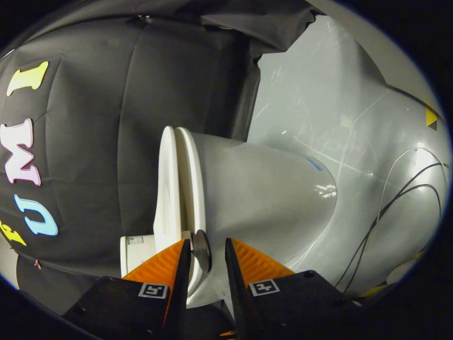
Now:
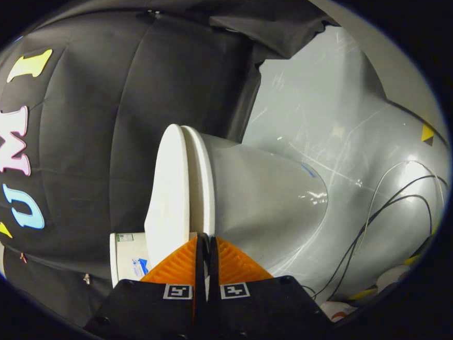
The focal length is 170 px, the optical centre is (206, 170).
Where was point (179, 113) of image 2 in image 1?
[181, 115]
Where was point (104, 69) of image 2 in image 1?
[102, 77]
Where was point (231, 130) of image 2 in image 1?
[235, 129]
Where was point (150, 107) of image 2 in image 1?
[152, 111]
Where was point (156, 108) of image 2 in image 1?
[157, 112]
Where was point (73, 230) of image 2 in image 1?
[86, 236]
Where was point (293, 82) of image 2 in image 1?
[292, 74]
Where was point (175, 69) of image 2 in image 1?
[173, 72]
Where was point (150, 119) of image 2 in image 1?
[152, 123]
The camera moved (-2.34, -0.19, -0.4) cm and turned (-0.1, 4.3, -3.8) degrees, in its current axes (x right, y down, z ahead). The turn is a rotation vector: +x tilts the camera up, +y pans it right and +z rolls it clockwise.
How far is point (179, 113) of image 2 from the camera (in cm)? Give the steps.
Same point in image 1: (181, 115)
Lens distortion: too large to triangulate
Estimated depth ≈ 64.2 cm
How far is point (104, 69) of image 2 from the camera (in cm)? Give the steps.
Same point in image 1: (102, 77)
Lens distortion: too large to triangulate
Estimated depth ≈ 44.0 cm
